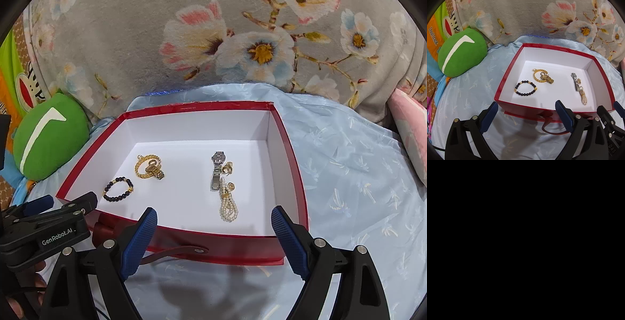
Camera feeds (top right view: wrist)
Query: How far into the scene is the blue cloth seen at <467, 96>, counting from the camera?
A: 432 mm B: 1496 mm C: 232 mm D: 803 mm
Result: C
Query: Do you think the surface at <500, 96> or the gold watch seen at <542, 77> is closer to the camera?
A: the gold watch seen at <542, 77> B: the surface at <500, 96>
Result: B
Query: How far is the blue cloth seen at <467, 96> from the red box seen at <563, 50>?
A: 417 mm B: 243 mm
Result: A
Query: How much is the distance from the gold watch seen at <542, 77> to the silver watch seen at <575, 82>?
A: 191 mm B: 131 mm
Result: B
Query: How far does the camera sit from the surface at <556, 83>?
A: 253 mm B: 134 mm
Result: A
